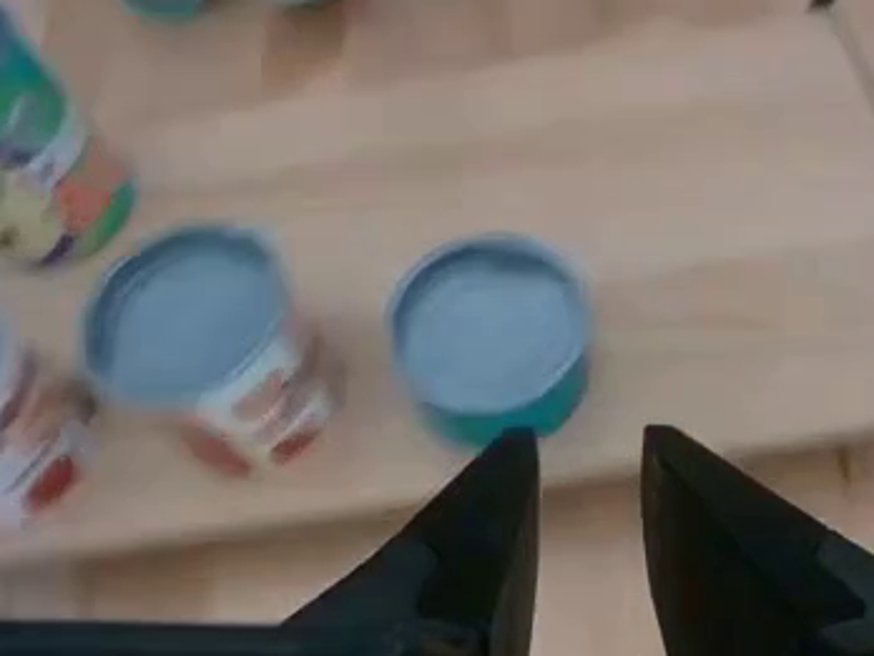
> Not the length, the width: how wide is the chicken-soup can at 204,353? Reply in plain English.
Around 55 mm across.
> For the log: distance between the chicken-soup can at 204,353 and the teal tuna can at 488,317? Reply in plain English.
Best guess: 87 mm.
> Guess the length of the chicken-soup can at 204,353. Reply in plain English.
Estimated 80 mm.
